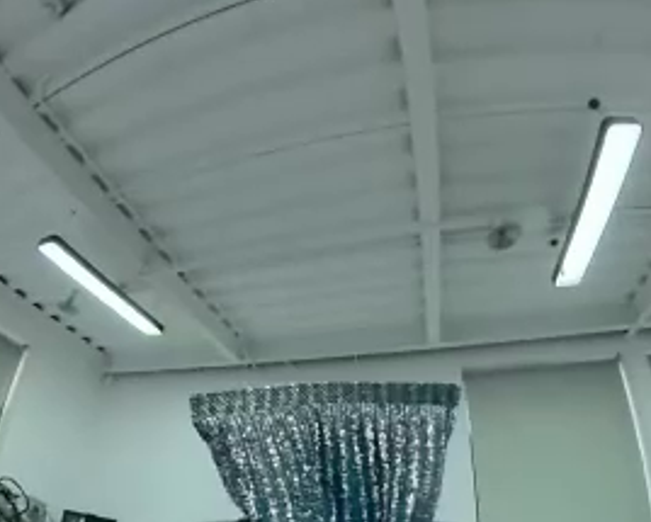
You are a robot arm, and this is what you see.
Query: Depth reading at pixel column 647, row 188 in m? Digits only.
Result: 1.79
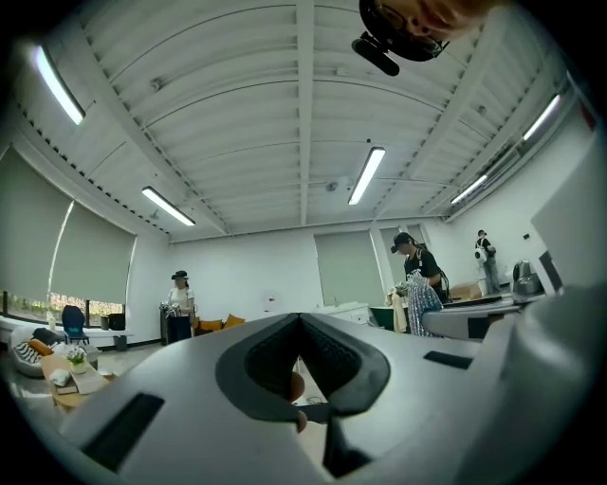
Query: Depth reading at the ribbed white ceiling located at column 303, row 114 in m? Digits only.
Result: 1.04
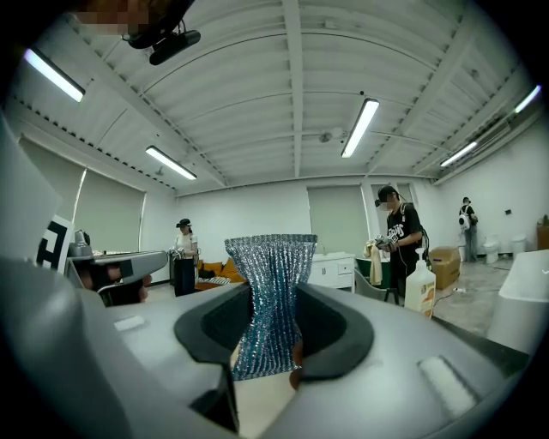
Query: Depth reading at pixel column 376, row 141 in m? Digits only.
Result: 1.84
